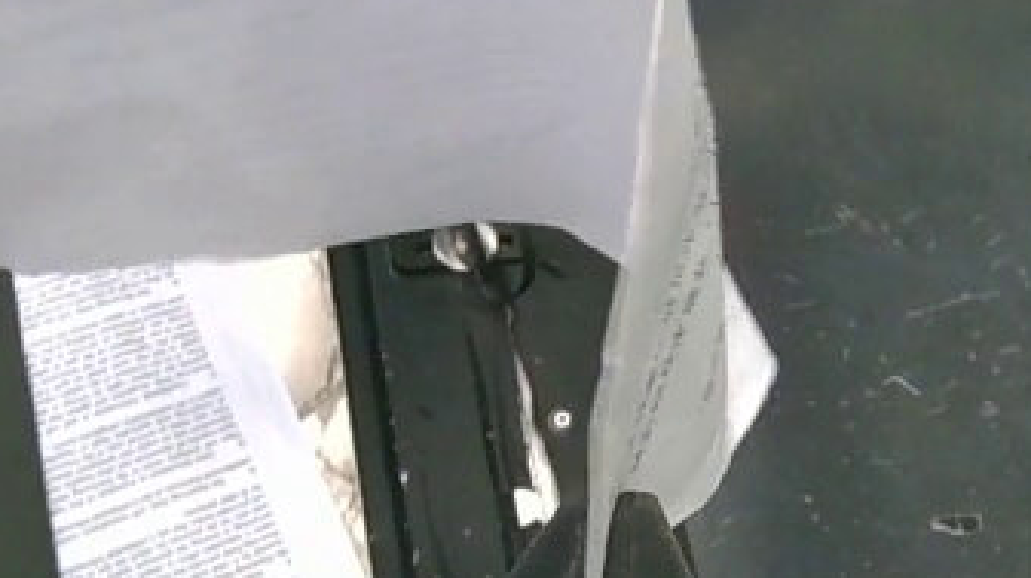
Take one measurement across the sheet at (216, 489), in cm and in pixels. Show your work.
True span ≈ 10.4 cm
Edge pixels: (54, 515), (317, 473)
Span in the image = √((317 - 54)² + (515 - 473)²) = 266 px
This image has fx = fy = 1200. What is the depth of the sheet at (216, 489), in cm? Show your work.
Distance from the camera = focal length · true span / span in the image = 1200 · 10.4 / 266 = 46.9 cm
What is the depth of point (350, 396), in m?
0.534
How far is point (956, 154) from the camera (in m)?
0.669
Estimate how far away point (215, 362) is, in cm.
52.4
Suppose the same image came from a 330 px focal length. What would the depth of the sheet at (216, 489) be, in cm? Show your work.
Distance from the camera = focal length · true span / span in the image = 330 · 10.4 / 266 = 12.9 cm
